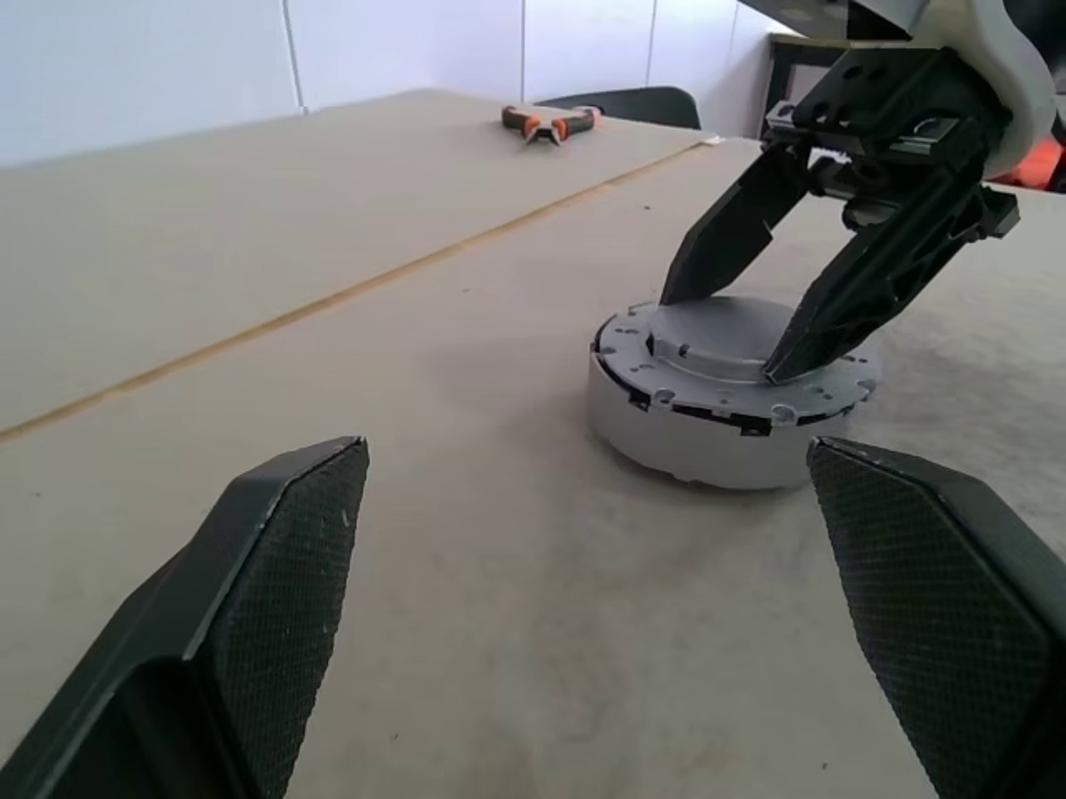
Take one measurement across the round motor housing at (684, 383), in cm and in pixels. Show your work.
Actual span ≈ 8.4 cm
Edge pixels: (590, 368), (849, 411)
Span in pixels = sqrt((849 - 590)^2 + (411 - 368)^2) = 263 px
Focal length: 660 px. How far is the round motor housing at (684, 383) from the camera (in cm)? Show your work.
Distance = focal length * actual span / span in pixels = 660 * 8.4 / 263 = 21.1 cm
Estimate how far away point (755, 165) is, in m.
0.247
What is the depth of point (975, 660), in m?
0.065
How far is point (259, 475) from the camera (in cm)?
7.8
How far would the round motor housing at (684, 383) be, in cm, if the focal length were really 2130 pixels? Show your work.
Distance = focal length * actual span / span in pixels = 2130 * 8.4 / 263 = 68.0 cm
